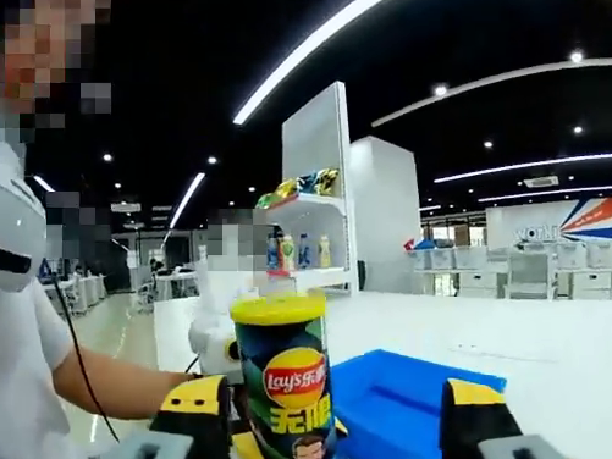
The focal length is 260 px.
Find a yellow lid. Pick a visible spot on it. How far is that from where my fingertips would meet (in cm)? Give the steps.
Where the fingertips would meet: at (359, 363), depth ~ 12.8 cm
Yellow lid: at (282, 309), depth ~ 15.2 cm
Ahead = object depth - fingertip depth = 15.2 - 12.8 = 2.4 cm
Right of the fingertips ~ -4.5 cm
Down from the fingertips ~ -2.5 cm
Straight-line distance = sqrt(ahead**2 + right**2 + down**2) = sqrt(2.4**2 + (-4.5)**2 + (-2.5)**2) = 5.7 cm
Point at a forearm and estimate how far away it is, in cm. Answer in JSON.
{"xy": [144, 386], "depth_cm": 25.3}
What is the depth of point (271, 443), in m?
0.15
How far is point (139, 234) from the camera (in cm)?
530.0
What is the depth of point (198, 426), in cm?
6.3
